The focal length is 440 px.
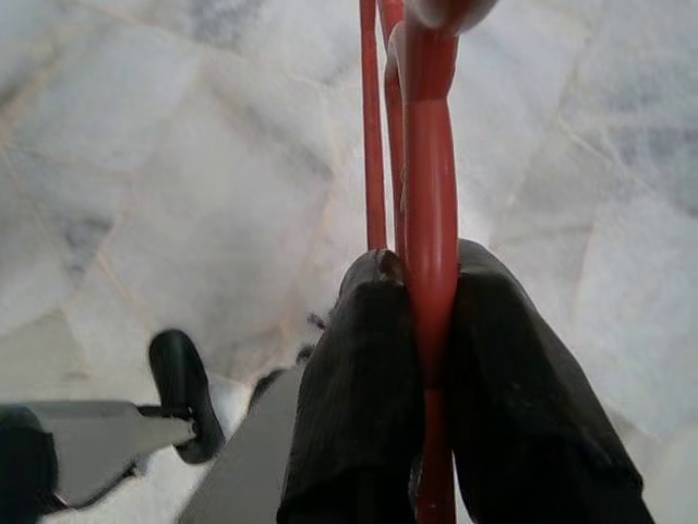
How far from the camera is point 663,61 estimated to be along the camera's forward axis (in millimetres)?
674

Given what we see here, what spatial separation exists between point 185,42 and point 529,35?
52.8 centimetres

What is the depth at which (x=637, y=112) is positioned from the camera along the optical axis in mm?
670

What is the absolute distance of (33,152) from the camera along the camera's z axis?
2.193 feet

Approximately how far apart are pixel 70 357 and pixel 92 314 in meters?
0.069

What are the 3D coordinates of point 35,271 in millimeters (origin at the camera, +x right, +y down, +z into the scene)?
(-459, 21, 657)

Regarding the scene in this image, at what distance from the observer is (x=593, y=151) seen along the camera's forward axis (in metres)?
0.667

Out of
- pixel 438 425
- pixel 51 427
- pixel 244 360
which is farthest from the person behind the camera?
pixel 244 360

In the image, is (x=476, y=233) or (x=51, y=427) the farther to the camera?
(x=476, y=233)

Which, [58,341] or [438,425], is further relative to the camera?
[58,341]

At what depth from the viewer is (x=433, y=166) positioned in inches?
2.84

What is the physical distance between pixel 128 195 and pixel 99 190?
43 millimetres

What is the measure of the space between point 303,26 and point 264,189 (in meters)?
0.261

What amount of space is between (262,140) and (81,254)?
316mm

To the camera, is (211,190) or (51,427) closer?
(51,427)

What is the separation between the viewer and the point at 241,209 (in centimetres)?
66.3

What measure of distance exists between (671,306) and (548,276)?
0.612ft

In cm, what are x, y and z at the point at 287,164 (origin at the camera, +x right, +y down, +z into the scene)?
(-8.9, -13.9, 66.8)

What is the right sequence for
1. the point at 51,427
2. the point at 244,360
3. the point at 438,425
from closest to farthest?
the point at 438,425, the point at 51,427, the point at 244,360

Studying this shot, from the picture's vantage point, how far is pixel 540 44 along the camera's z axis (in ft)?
2.226

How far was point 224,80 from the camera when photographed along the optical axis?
0.679 m

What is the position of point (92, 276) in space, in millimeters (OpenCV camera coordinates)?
(-375, 29, 656)

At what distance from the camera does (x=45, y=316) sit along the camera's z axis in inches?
25.73
